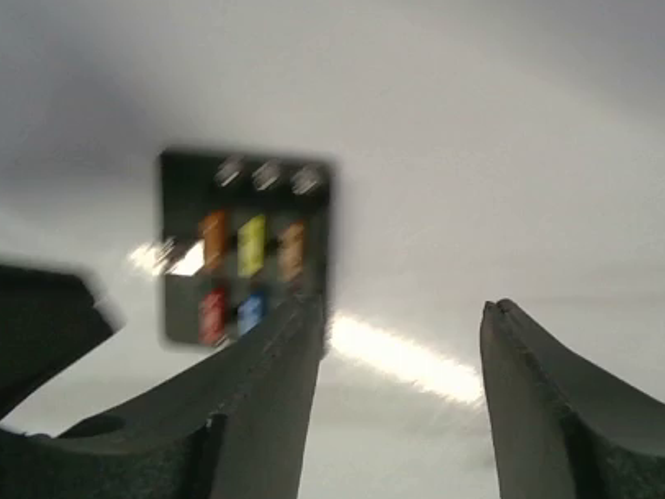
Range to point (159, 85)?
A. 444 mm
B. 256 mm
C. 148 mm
B.
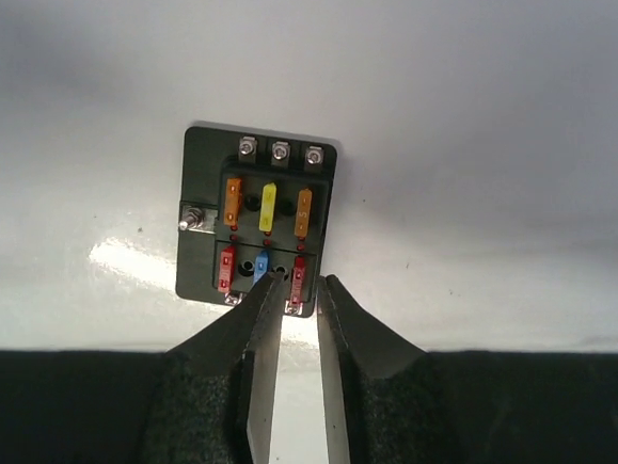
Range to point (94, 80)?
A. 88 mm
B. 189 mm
B.
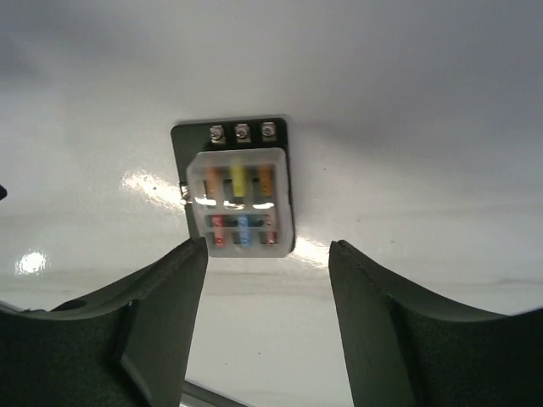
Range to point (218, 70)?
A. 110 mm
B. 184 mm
B.
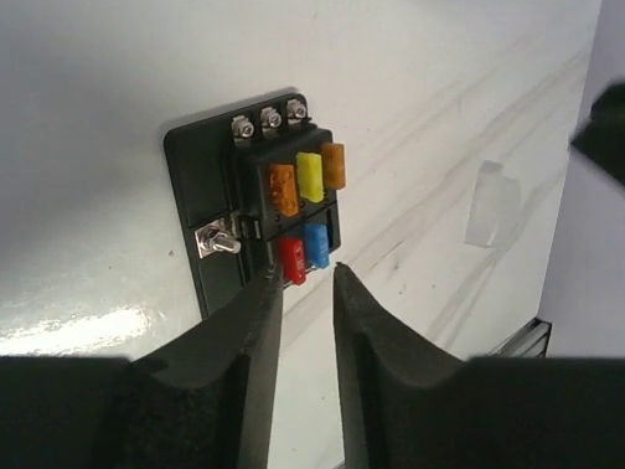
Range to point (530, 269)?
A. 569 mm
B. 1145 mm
A.
